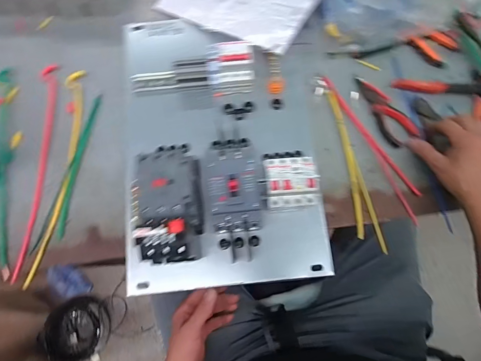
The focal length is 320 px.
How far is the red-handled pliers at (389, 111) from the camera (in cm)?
57.8
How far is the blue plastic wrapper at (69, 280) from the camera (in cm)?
62.5
